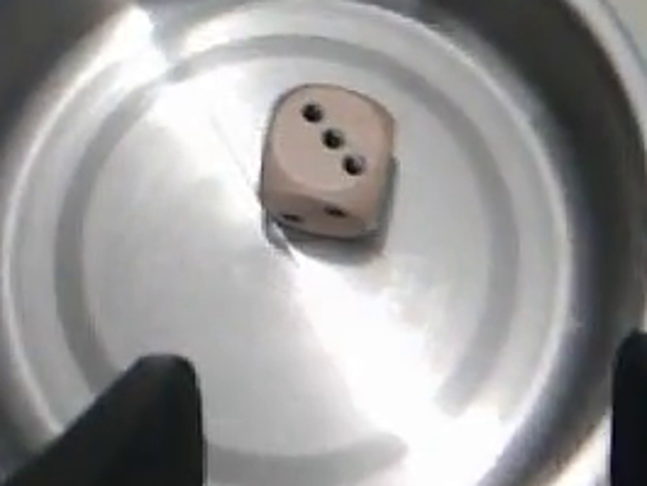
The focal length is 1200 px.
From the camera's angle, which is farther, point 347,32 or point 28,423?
point 347,32

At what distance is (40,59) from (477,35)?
113 millimetres

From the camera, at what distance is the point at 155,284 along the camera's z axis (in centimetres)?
30.0

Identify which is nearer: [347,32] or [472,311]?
[472,311]

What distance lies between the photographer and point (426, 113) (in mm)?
313

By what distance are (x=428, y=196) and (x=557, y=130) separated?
0.037 m

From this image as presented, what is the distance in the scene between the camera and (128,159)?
1.012 ft

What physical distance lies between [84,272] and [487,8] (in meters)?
0.122

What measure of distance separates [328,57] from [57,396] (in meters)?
0.110

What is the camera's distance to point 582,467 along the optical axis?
0.815 feet

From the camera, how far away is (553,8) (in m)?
0.287

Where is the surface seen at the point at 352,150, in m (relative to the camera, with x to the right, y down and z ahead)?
(0.007, -0.022, 0.279)

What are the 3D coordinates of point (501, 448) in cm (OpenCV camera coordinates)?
(4.2, 4.8, 28.6)

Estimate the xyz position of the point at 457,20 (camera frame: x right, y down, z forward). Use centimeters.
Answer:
(3.6, -5.9, 31.5)

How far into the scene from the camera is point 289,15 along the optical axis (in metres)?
0.320

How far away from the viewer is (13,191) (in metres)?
0.302

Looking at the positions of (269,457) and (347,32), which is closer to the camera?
(269,457)

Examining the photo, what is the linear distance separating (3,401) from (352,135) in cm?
10.1

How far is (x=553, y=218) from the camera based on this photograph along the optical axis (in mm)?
302

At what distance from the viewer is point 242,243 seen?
30.3 cm

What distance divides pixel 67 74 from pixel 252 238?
64mm
